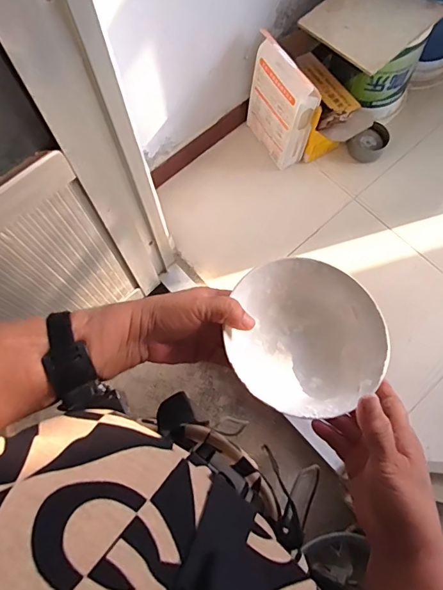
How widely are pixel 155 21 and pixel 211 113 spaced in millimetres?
448

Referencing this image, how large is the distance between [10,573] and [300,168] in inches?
64.08

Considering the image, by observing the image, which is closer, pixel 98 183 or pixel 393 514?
pixel 393 514

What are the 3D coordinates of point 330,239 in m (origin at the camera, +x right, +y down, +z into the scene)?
(0.387, -0.197, 1.490)

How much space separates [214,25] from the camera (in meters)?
1.253

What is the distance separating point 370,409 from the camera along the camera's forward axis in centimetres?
33.0

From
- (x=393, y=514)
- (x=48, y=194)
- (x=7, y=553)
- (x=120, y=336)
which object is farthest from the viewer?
(x=48, y=194)

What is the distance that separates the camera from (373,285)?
1436 millimetres

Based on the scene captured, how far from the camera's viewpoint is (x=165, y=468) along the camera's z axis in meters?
0.280

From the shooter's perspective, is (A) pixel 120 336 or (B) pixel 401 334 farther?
(B) pixel 401 334

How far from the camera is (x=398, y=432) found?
1.163ft

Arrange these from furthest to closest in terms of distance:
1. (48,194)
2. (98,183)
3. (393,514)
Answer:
(98,183) → (48,194) → (393,514)

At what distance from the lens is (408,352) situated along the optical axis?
4.476ft

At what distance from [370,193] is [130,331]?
4.554 ft

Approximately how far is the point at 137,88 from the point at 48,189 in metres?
0.622

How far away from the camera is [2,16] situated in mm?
510

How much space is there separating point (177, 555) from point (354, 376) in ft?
0.794

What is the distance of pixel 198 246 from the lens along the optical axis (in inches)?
61.63

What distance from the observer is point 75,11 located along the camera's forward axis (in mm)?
595

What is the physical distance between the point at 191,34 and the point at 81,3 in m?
0.722

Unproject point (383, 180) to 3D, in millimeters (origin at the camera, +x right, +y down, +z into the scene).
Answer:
(607, -429, 1569)

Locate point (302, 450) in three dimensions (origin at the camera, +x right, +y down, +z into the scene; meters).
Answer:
(0.236, 0.451, 1.221)

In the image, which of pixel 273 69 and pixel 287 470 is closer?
pixel 287 470
